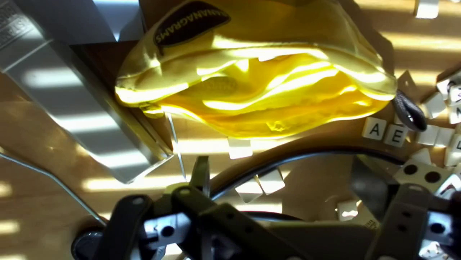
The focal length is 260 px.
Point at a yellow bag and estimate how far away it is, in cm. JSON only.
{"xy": [263, 67], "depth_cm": 20.0}
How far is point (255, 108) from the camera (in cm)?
21.0
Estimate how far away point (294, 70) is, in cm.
19.9
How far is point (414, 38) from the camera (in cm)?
22.6
